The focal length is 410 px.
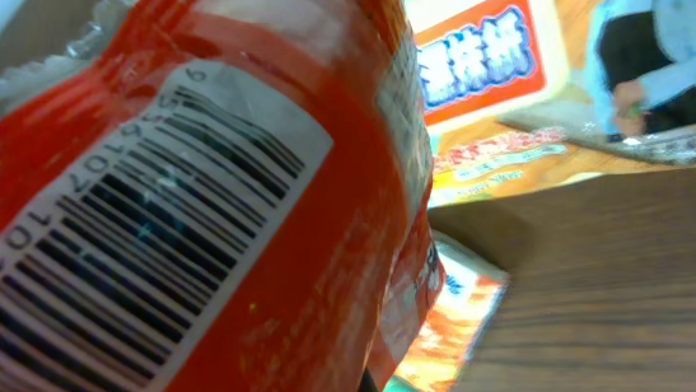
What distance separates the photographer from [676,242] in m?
0.177

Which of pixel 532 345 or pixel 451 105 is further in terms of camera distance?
pixel 532 345

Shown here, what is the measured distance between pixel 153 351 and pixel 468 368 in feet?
0.701

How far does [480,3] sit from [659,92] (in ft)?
0.242

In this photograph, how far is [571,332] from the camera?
0.200 metres

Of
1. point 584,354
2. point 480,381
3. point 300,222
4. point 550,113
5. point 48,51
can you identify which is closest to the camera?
point 300,222

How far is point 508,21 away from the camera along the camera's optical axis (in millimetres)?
167

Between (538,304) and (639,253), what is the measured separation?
0.049m

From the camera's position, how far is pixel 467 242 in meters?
0.220

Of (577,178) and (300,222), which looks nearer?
(300,222)

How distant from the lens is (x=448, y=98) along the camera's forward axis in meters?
0.185

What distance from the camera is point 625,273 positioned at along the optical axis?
187 mm

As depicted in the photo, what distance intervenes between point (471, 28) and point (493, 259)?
112mm

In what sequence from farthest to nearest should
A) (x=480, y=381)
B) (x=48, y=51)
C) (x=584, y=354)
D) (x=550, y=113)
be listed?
(x=48, y=51) > (x=480, y=381) > (x=584, y=354) > (x=550, y=113)

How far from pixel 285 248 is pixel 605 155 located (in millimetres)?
153

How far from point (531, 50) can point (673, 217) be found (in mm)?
93

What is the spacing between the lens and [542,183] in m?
0.181

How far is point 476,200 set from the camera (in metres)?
0.196

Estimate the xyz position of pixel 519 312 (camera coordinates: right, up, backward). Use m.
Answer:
(0.087, -0.059, -0.211)

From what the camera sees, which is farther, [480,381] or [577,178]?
[480,381]

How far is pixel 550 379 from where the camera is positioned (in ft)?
0.679

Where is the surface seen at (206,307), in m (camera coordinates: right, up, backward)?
(-0.019, -0.015, -0.054)

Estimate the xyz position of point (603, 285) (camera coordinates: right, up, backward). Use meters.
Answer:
(0.117, -0.041, -0.192)
